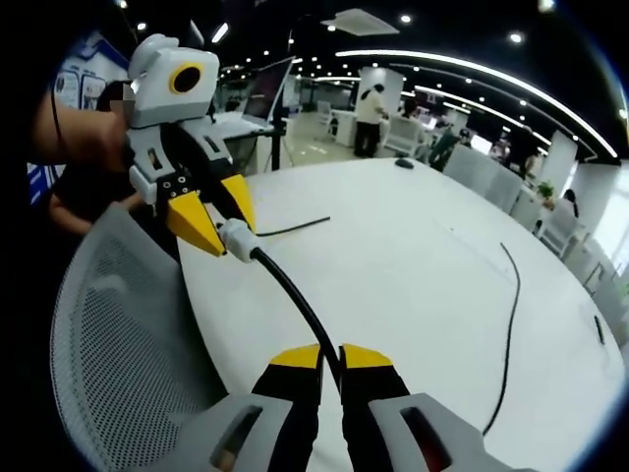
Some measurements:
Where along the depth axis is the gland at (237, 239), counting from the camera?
The camera is 122 mm from the gland at (237, 239).
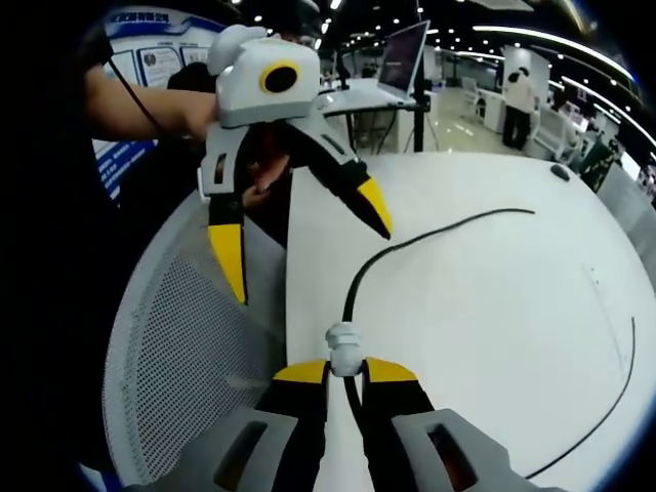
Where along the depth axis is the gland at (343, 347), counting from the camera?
The camera is 116 mm from the gland at (343, 347).
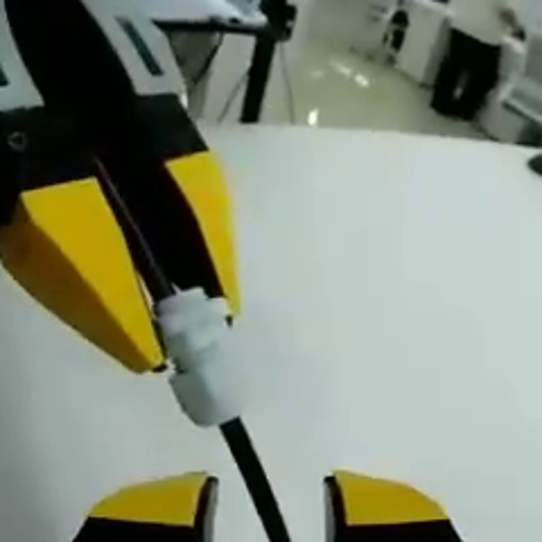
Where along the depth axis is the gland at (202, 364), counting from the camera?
The camera is 112 mm from the gland at (202, 364).
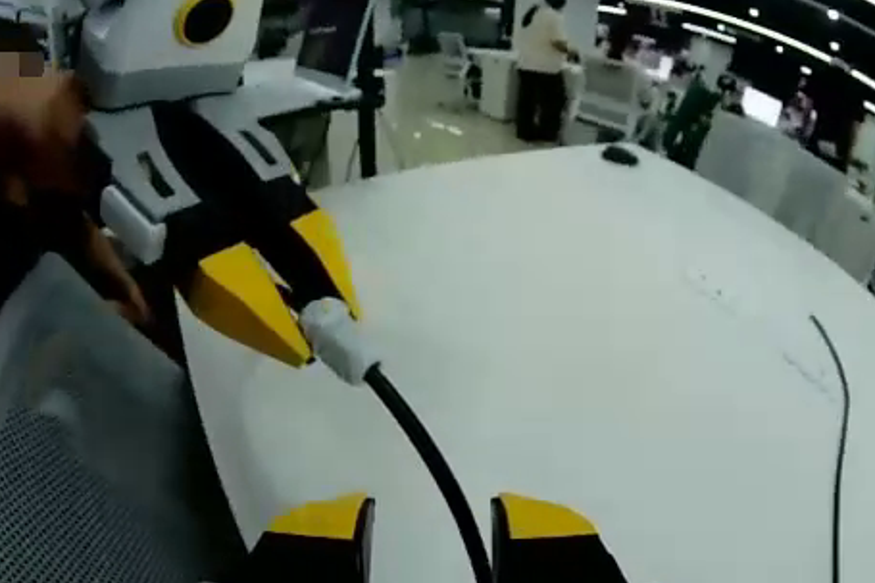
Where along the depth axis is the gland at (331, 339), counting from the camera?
The camera is 134 mm from the gland at (331, 339).
